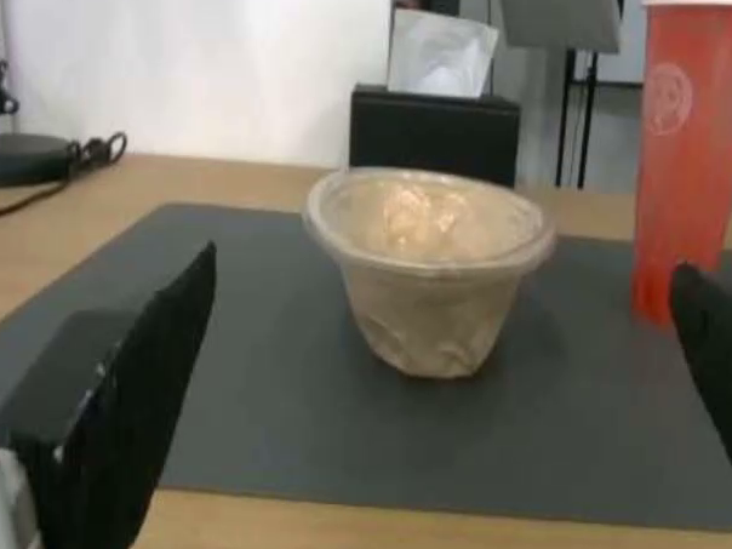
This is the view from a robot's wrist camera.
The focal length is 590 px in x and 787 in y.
Q1. If I drew a straight line from the spot at pixel (492, 430) to the spot at pixel (662, 370), how long would it be, in mm? Number only.
A1. 138

Q2. If I drew a straight line from the spot at pixel (728, 347) to the spot at pixel (229, 95), how long would it be, in mm? Number only.
A2. 807

Q3. If I drew a straight line from the spot at pixel (560, 9) to the spot at pixel (251, 211), how long would it be, in mm? Number only.
A3. 1488

Q4. Taking 800 mm as the threshold, is the spot at pixel (475, 313) beyond it from the camera? Write 1 for yes and 0 for no.
A4. 0

